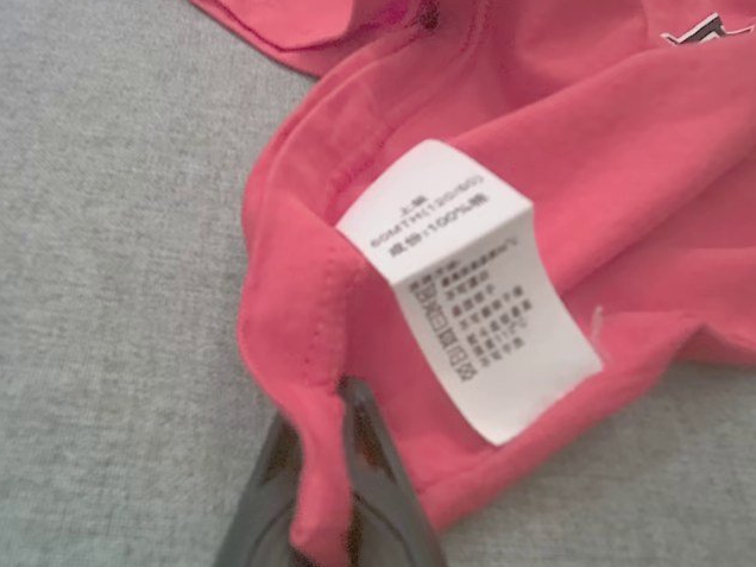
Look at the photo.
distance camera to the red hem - 8.0 cm.
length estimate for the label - 5.4 cm.
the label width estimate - 2.6 cm.
